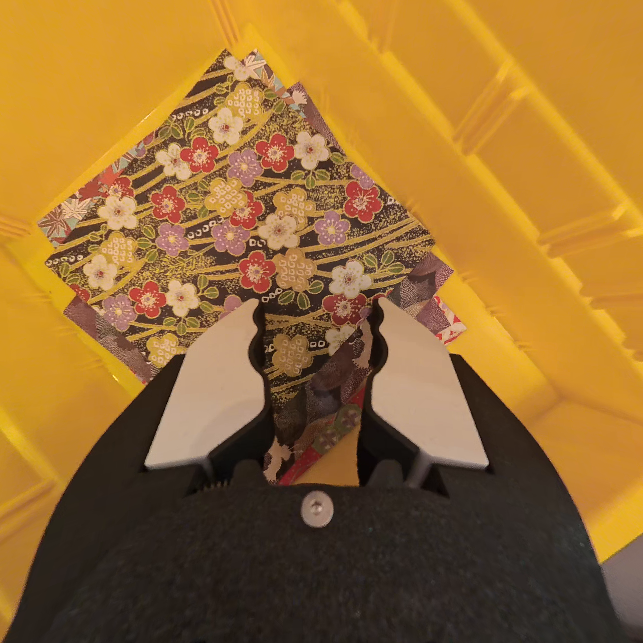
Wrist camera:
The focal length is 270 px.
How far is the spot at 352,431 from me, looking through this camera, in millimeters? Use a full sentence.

The range from the camera to the spot at 352,431 is 148 mm.

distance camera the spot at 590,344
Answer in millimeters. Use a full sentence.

The spot at 590,344 is at a depth of 105 mm.

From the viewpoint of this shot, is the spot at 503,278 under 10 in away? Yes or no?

Yes

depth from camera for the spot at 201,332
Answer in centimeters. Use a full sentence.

The spot at 201,332 sits 14.8 cm from the camera.

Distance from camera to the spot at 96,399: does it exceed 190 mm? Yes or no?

No

